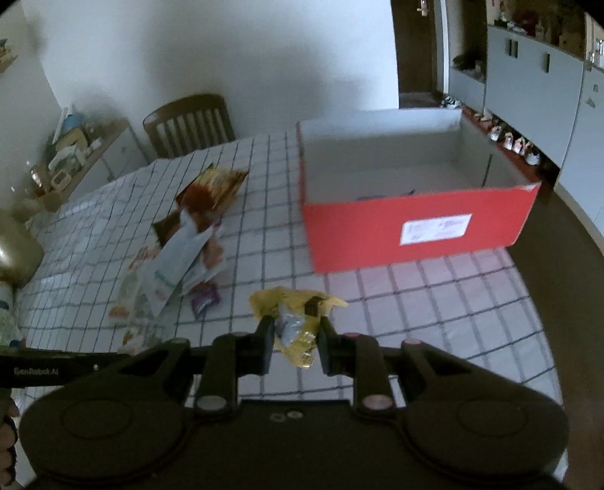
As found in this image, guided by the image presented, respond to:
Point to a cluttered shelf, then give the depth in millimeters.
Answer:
[72,151], 770 millimeters

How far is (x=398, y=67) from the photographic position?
227.7cm

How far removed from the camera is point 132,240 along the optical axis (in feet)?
1.548

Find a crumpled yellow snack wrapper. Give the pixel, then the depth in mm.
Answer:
[295, 305], 136 mm

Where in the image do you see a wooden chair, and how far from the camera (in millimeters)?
(189, 124), 1140 millimeters

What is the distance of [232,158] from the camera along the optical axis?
58.1 centimetres

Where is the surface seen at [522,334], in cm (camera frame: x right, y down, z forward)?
(25.4, 8.7, 23.1)

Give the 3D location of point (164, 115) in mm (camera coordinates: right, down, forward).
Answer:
(-605, -653, 1067)

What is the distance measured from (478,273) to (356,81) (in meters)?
1.136

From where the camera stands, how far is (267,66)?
3.293 ft

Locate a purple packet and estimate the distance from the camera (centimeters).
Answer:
[206, 300], 33.3 centimeters

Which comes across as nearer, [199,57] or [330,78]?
[199,57]

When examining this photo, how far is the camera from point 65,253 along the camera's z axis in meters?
0.507

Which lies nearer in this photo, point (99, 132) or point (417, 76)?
point (99, 132)

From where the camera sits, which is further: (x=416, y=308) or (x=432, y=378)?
(x=416, y=308)

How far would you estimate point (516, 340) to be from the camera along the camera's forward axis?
0.754ft

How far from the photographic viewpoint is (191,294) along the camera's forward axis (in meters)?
0.358

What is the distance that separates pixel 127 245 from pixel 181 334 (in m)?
0.257

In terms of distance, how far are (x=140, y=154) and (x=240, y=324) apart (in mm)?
1266

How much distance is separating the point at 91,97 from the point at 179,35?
1.775 feet

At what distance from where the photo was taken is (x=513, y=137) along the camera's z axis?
5.197ft
